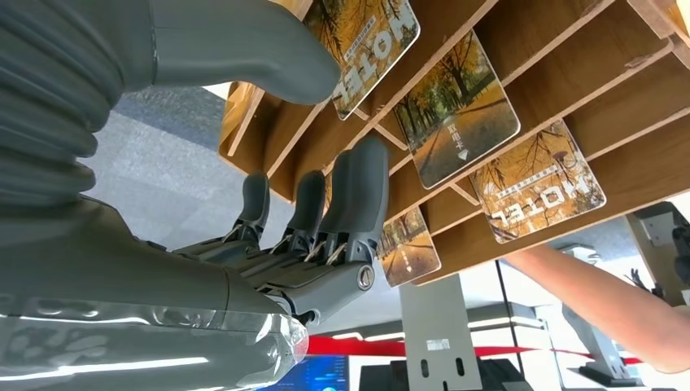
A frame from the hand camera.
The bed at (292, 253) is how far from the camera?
The camera can't see the bed from here.

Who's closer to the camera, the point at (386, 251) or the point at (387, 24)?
The point at (387, 24).

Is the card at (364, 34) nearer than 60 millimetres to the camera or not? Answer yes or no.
No.

